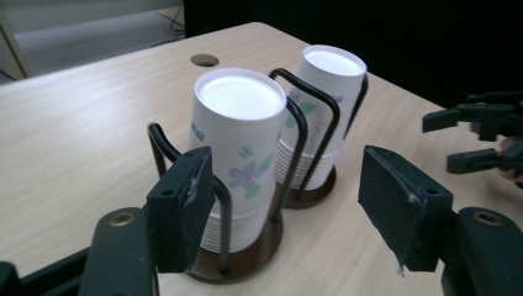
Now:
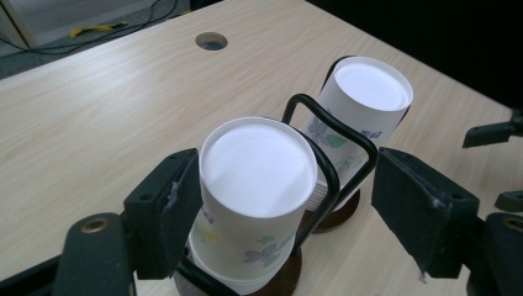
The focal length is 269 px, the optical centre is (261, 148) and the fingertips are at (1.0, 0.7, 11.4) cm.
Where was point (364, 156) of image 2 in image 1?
[330, 116]
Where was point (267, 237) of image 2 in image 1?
[246, 149]
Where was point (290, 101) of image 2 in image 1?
[271, 75]
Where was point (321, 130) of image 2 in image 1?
[296, 99]
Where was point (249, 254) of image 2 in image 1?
[233, 174]
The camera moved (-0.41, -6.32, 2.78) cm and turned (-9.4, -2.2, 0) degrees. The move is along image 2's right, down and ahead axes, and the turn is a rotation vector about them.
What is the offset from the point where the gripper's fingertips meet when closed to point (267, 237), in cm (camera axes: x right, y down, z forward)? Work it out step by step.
Same point in image 1: (246, 149)
Lens distortion: small
With the camera's turn undone = (246, 149) rotated by (9.4, 2.2, 0) degrees = (256, 105)
Disparity in y = 105 - 237 = -132 px
Pixels from centre = 105 - 148 = -43 px
Depth = (focal length · move down - pixels from centre · move ahead) / disparity = (269 · (-6.32) - (-43) · 2.78) / (-132) = (-1700.08 - (-119.54)) / (-132) = -1580.54 / (-132) = 12.0 cm
Right of the camera = (x - centre x) · depth / focal length = (267 - 261) · 12.0 / 269 = 0.3 cm
Down from the camera = (y - centre y) · depth / focal length = (237 - 148) · 12.0 / 269 = 4.0 cm
From the fingertips = (right, down, depth) - fingertips = (0.3, 4.0, 12.0) - (1.0, 0.7, 11.4) = (-0.7, 3.3, 0.6) cm
Would the fingertips close on that exact spot? no
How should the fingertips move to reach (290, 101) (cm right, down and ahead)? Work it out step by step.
Same point in image 1: (271, 75)
Lens distortion: small
With the camera's turn undone = (271, 75) rotated by (9.4, 2.2, 0) degrees = (282, 25)
Disparity in y = 25 - 101 = -76 px
Pixels from centre = 25 - 148 = -123 px
Depth = (focal length · move down - pixels from centre · move ahead) / disparity = (269 · (-6.32) - (-123) · 2.78) / (-76) = (-1700.08 - (-341.94)) / (-76) = -1358.14 / (-76) = 17.9 cm
Right of the camera = (x - centre x) · depth / focal length = (290 - 261) · 17.9 / 269 = 1.9 cm
Down from the camera = (y - centre y) · depth / focal length = (101 - 148) · 17.9 / 269 = -3.1 cm
From the fingertips = (right, down, depth) - fingertips = (1.9, -3.1, 17.9) - (1.0, 0.7, 11.4) = (0.9, -3.8, 6.5) cm
Would the fingertips close on that exact spot? no
